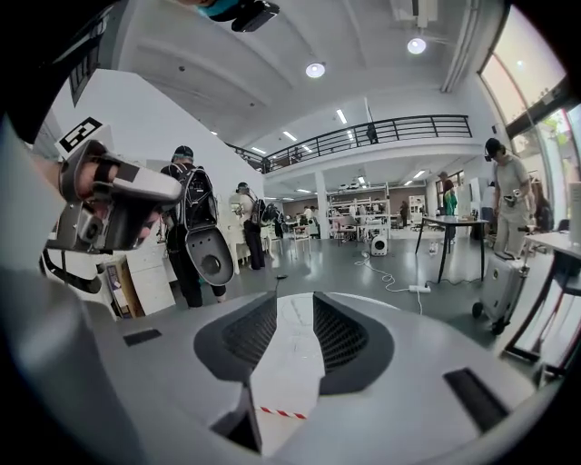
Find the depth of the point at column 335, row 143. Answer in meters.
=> Close to 4.666 m.
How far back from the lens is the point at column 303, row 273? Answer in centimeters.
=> The depth is 220.3 cm.
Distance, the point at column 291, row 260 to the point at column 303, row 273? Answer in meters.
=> It's about 0.806 m.
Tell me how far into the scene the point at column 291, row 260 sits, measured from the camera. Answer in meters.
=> Its depth is about 2.982 m.
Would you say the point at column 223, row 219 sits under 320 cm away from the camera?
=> yes
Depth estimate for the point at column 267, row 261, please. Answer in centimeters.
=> Around 308.7 cm.
